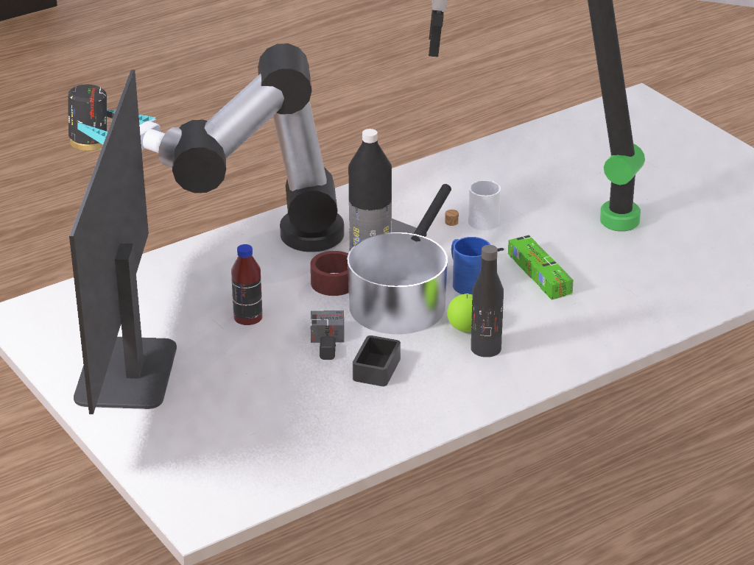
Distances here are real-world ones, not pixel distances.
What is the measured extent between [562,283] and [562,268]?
0.050m

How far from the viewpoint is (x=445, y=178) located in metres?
4.205

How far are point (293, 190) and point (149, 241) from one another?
173.5 centimetres

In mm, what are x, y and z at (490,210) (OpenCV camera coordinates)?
(243, -155, 3995)

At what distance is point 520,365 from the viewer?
11.840 feet

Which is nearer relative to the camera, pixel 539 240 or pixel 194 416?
pixel 194 416

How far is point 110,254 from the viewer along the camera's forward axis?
3.380 meters

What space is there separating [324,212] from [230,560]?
96.6 cm

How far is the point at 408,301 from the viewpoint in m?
3.654

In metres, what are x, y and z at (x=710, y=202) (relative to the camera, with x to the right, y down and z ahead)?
(0.736, -0.176, 4.113)

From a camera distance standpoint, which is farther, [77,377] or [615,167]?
[615,167]

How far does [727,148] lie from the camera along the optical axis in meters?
4.313

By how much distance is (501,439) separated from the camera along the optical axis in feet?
15.660

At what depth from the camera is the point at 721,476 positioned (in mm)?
4648

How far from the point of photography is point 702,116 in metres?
6.207

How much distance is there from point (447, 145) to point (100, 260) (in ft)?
9.456
